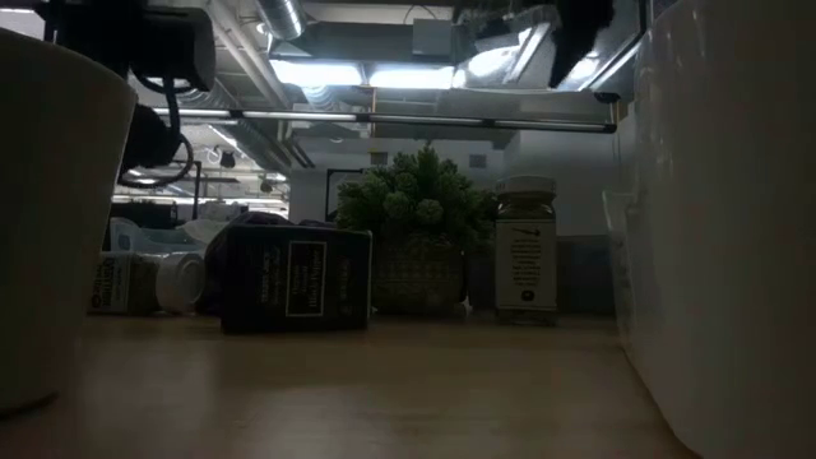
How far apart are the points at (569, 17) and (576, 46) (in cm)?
3.2
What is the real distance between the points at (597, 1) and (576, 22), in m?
0.029
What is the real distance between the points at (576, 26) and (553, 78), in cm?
7.4
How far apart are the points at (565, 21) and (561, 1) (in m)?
0.021
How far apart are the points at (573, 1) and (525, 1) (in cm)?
9.6
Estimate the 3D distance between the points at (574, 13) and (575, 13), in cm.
0.2
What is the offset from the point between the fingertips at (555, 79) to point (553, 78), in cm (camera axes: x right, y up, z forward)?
0.6, 0.9, 2.2
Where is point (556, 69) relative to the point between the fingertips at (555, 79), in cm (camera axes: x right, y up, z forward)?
-0.8, 0.2, -2.7
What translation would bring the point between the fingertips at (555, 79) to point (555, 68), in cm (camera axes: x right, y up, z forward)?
-1.0, 0.3, -2.7
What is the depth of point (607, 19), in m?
0.449
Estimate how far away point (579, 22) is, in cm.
46.7
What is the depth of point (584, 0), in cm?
44.5
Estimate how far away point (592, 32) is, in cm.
46.0
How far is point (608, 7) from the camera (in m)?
0.486
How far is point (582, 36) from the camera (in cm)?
46.7
